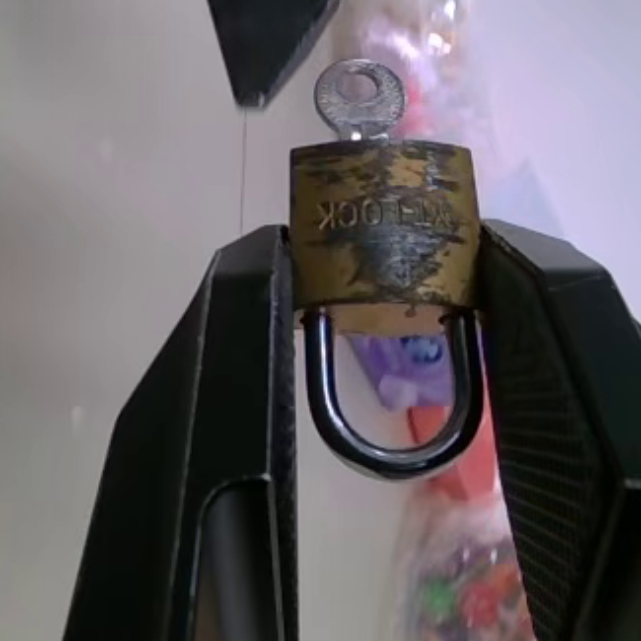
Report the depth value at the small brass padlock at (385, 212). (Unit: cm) 9.5
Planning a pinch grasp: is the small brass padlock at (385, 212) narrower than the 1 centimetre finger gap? No.
